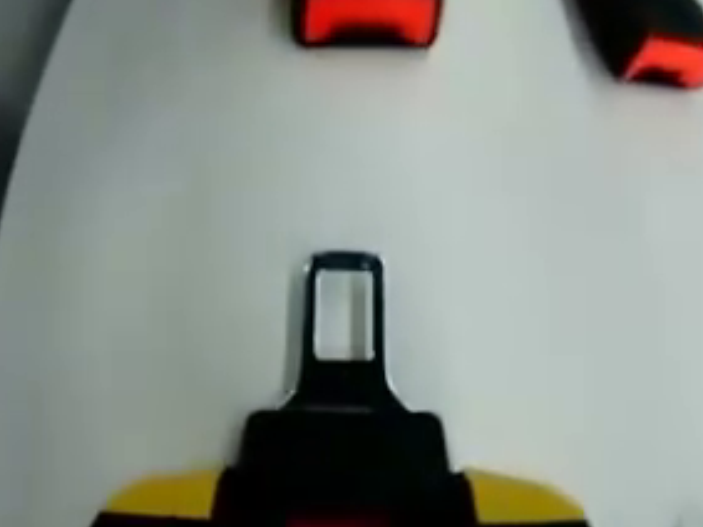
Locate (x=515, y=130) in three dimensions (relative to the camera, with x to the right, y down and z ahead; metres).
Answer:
(0.056, -0.045, 0.169)

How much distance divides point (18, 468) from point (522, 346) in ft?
0.499

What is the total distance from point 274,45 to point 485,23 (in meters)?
0.082

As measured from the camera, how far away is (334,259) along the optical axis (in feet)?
0.479

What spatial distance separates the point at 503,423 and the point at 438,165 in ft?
0.265

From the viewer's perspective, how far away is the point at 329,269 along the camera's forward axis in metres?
0.146

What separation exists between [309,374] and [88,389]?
0.063m

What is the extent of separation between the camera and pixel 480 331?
0.482 feet

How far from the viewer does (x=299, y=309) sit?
145 mm

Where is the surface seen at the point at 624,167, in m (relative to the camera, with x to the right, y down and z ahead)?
(0.099, -0.033, 0.169)

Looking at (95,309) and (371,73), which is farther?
(371,73)

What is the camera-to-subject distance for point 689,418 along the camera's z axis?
143 millimetres

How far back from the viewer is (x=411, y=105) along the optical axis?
6.62 inches

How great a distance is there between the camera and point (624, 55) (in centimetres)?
16.7

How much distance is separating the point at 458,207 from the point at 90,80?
0.134m

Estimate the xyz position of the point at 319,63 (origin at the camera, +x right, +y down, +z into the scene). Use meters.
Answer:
(-0.011, -0.068, 0.171)

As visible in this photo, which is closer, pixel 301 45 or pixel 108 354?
pixel 108 354

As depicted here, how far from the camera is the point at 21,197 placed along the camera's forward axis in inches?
5.78

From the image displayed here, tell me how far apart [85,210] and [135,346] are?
0.154ft

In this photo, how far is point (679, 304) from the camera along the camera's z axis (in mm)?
155

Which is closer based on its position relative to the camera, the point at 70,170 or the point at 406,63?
the point at 70,170
